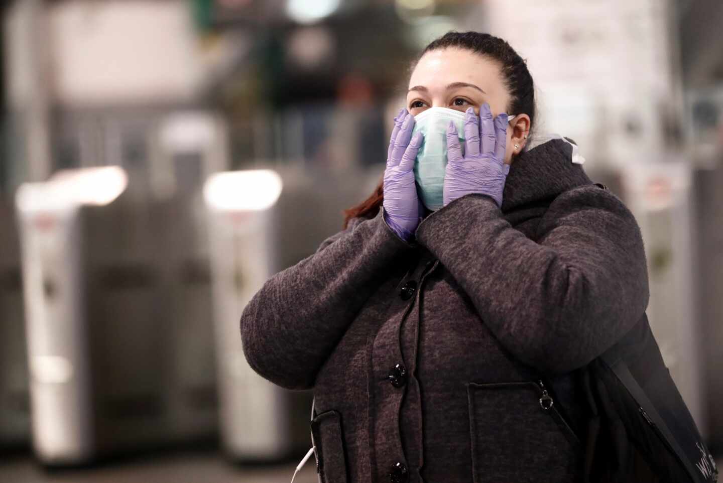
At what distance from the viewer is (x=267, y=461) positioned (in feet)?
32.4

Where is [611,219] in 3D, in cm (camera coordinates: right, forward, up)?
(40, 280, 4)

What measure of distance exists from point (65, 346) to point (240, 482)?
1614 millimetres

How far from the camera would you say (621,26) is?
9.80 m

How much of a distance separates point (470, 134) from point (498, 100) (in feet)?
0.62

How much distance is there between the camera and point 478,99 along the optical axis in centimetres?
299

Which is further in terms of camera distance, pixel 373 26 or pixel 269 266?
pixel 373 26

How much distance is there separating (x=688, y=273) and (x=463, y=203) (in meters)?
6.77

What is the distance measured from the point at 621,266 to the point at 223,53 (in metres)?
11.4

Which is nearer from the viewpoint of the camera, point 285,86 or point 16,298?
point 16,298

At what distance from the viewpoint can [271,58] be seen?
1474 centimetres

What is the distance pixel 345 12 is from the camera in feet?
48.9

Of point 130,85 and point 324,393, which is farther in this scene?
point 130,85

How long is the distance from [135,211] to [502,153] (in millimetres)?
8388

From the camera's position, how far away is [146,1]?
1344 centimetres

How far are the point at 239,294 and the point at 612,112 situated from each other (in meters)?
2.37

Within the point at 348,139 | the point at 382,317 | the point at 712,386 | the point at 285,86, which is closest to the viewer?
the point at 382,317

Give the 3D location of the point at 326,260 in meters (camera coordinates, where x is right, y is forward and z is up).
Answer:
(-0.06, 3.04, -0.03)

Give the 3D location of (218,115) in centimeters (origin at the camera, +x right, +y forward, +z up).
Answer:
(-115, 1392, 101)

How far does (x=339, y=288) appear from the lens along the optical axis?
293 centimetres

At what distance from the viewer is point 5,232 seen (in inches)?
444

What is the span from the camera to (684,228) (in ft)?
30.4

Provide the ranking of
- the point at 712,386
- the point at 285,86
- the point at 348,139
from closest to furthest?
the point at 712,386 → the point at 348,139 → the point at 285,86
